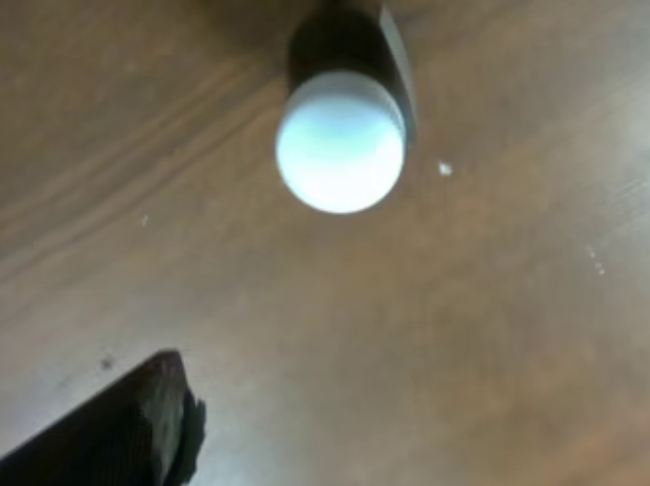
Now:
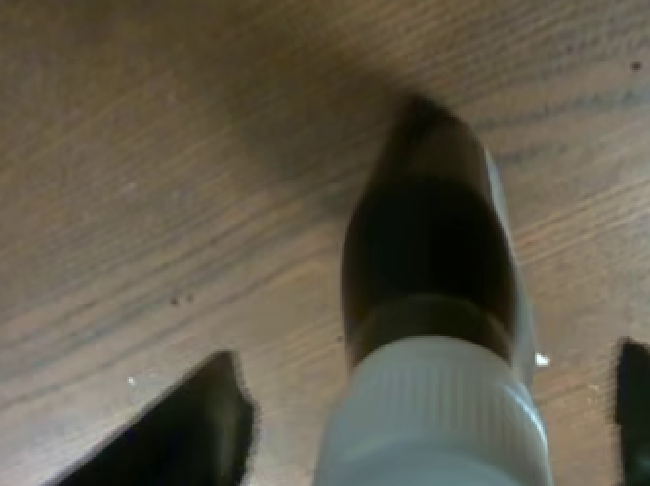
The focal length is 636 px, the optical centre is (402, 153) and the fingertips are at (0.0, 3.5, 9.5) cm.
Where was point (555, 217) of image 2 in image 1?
[443, 59]
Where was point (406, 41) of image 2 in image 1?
out of view
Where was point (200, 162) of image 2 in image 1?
[181, 42]
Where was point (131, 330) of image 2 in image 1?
[140, 181]
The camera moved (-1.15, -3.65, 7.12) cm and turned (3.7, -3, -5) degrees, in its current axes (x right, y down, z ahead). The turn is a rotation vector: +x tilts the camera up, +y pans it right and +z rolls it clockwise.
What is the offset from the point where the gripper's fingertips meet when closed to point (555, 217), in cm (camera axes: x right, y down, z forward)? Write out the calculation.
Same point in image 1: (443, 59)
Lens distortion: small
Without the rotation = (443, 59) rotated by (-3.7, 3, 5) degrees = (482, 106)
Parallax in y = 106 − 217 = -111 px
Pixels from centre = 106 − 153 = -47 px
Depth = (focal length × move down − pixels from centre × move ahead) ÷ parallax = (636 × (-3.65) − (-47) × 7.12) ÷ (-111) = (-2321.4 − (-334.64)) ÷ (-111) = -1986.76 ÷ (-111) = 17.9 cm
Right of the camera = (x − centre x) × depth ÷ focal length = (555 − 402) × 17.9 ÷ 636 = 4.3 cm
Down from the camera = (y − centre y) × depth ÷ focal length = (217 − 153) × 17.9 ÷ 636 = 1.8 cm
From the fingertips = (right, down, depth) − fingertips = (4.3, 1.8, 17.9) − (0.0, 3.5, 9.5) = (4.3, -1.7, 8.4) cm
Is that point where the fingertips would close? no
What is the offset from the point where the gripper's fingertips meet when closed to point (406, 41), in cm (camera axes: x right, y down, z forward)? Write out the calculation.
Same point in image 1: out of view, so can't triangulate
Depth ≈ 16.7 cm
Right of the camera = (x − centre x) × depth ÷ focal length = (406 − 402) × 16.7 ÷ 636 = 0.1 cm
Down from the camera = (y − centre y) × depth ÷ focal length = (41 − 153) × 16.7 ÷ 636 = -2.9 cm
From the fingertips = (right, down, depth) − fingertips = (0.1, -2.9, 16.7) − (0.0, 3.5, 9.5) = (0.1, -6.4, 7.2) cm
Is that point where the fingertips would close? no
